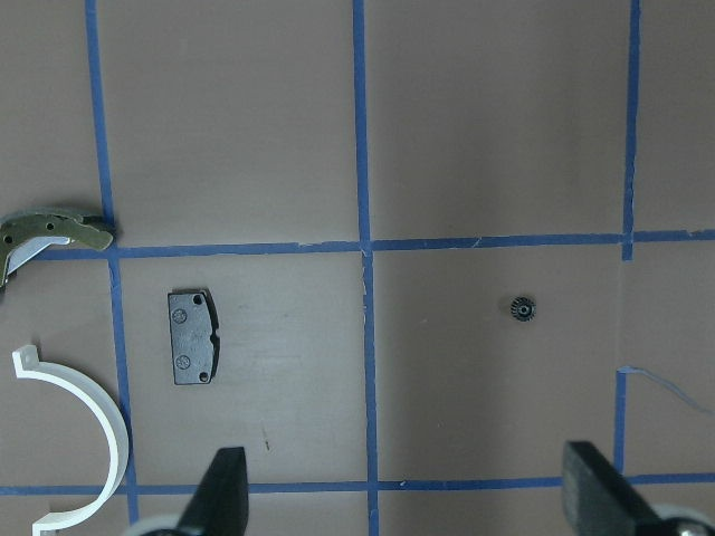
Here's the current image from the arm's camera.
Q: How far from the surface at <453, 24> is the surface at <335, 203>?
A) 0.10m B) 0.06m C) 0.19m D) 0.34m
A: C
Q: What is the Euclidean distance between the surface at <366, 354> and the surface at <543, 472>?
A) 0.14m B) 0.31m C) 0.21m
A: C
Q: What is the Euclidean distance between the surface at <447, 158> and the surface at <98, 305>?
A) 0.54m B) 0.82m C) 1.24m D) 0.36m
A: D
